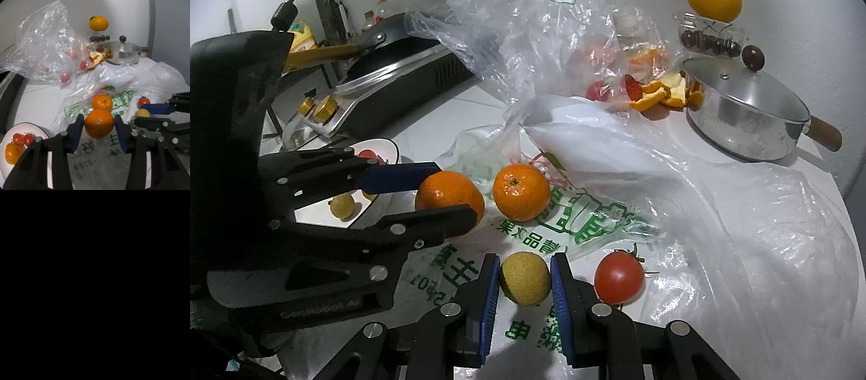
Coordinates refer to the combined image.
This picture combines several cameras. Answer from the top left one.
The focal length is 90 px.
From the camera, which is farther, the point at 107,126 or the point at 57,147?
the point at 107,126

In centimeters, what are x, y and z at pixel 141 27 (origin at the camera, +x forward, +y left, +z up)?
(51.5, -38.7, 56.9)

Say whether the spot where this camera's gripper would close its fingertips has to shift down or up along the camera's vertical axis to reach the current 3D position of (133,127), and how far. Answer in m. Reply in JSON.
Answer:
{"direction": "down", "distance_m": 0.028}

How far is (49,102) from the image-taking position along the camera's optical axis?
0.215 m

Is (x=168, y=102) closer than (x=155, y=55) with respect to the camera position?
Yes

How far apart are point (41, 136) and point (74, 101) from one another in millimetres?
87

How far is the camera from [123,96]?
20.4 centimetres

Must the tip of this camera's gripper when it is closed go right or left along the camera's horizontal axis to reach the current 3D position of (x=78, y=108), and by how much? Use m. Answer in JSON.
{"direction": "left", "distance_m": 0.034}

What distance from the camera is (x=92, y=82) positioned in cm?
15.0

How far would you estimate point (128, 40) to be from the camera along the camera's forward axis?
1.868 ft

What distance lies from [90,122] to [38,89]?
0.822ft

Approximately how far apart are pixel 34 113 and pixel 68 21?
1.615 ft

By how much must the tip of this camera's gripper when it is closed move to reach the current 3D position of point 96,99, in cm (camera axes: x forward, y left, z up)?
(3.1, 0.3, 2.5)

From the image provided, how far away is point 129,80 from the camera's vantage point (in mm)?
177

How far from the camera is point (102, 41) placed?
0.408 metres

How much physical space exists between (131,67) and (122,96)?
2.93 inches

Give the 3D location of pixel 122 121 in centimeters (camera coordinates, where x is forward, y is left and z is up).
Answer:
(10.0, -3.3, -3.2)

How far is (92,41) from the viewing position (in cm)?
40.6

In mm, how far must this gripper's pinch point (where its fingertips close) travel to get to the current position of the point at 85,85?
58

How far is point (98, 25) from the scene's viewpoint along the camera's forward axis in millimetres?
338

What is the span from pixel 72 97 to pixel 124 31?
2.122 feet

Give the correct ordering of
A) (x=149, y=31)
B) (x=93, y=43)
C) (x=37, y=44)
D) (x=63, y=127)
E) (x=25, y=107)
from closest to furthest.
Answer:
(x=63, y=127), (x=37, y=44), (x=25, y=107), (x=93, y=43), (x=149, y=31)

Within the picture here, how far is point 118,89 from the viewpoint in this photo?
176 mm

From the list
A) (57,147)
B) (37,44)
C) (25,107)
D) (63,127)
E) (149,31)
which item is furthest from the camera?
(149,31)

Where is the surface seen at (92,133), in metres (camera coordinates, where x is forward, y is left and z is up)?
(0.107, 0.004, -0.048)

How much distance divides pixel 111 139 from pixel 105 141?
0.44 inches
